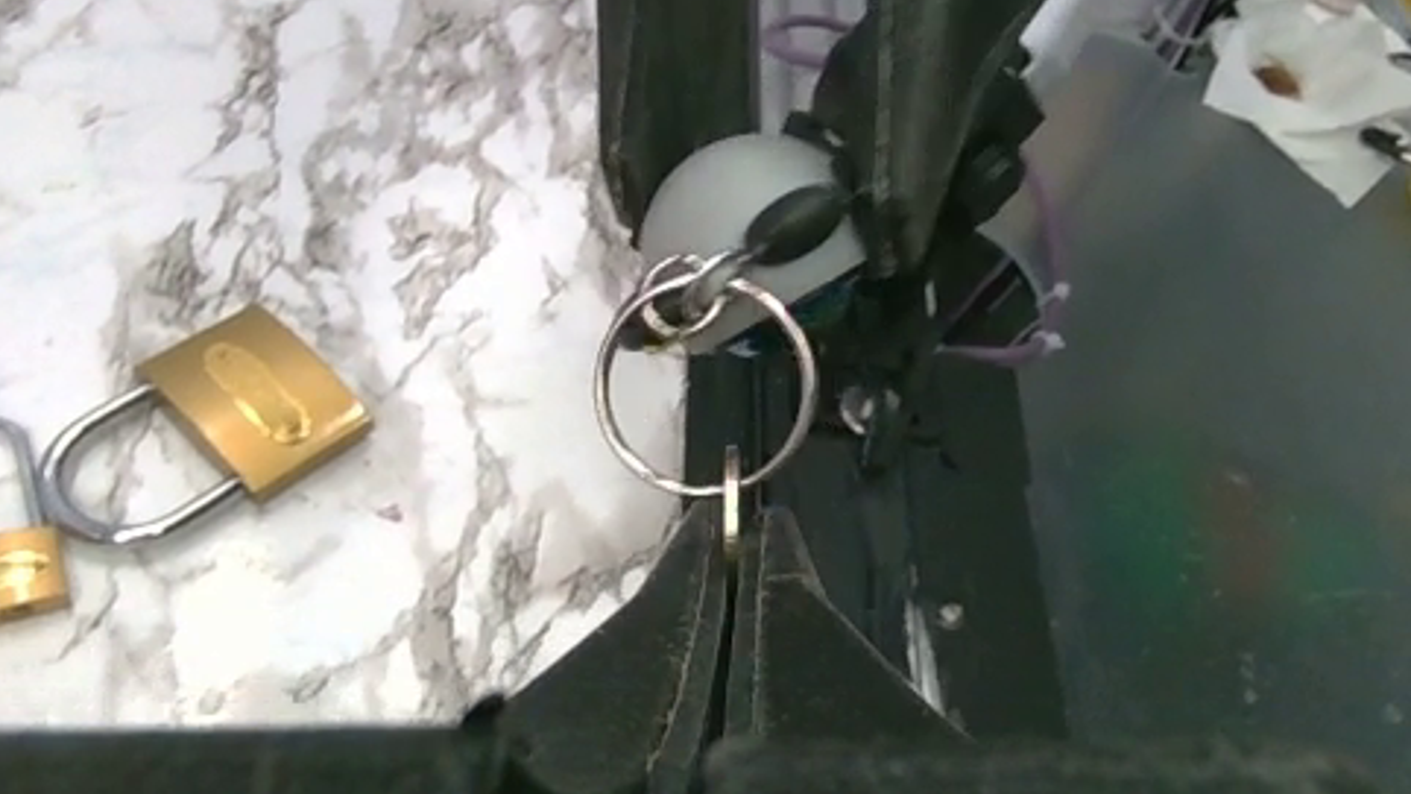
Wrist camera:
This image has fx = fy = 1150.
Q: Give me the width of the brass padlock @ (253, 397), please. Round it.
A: Something like 0.06 meters.
